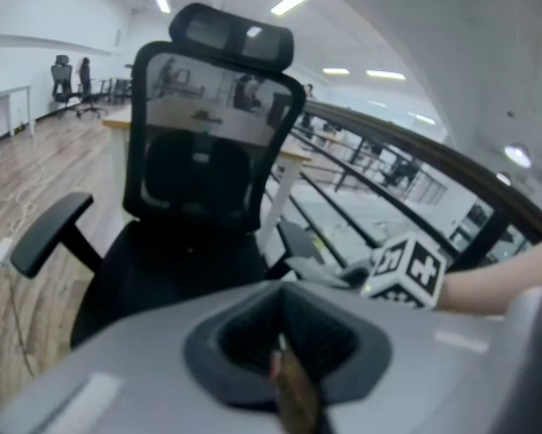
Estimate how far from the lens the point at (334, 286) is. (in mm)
About 294 mm.

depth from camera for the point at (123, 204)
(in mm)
About 468 mm.

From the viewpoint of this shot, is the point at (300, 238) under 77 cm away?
Yes.

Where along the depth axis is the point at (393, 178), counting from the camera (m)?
About 3.466 m.

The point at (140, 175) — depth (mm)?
About 429 mm.

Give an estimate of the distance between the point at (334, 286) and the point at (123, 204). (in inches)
About 25.2 in.

